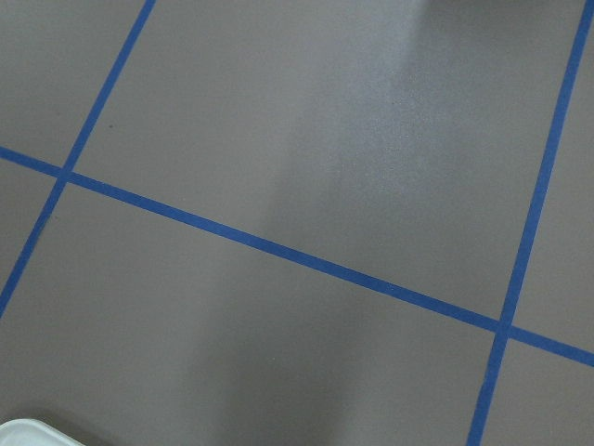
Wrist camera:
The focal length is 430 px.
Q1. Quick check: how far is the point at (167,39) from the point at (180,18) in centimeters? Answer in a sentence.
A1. Measured in 3D, the distance from the point at (167,39) to the point at (180,18) is 2.6 centimeters.

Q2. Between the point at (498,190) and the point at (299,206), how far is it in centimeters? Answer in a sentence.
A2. The estimated distance from the point at (498,190) to the point at (299,206) is 17.1 centimeters.

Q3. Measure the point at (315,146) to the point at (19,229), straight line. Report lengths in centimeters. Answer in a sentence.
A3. The point at (315,146) and the point at (19,229) are 27.5 centimeters apart.

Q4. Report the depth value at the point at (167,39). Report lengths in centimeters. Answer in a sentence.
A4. The z-distance from the camera to the point at (167,39) is 41.4 centimeters.

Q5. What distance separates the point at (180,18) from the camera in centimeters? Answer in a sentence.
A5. Measured from the camera, the point at (180,18) is 41.8 centimeters away.

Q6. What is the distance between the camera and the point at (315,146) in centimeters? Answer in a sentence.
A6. From the lens, the point at (315,146) is about 38.3 centimeters away.

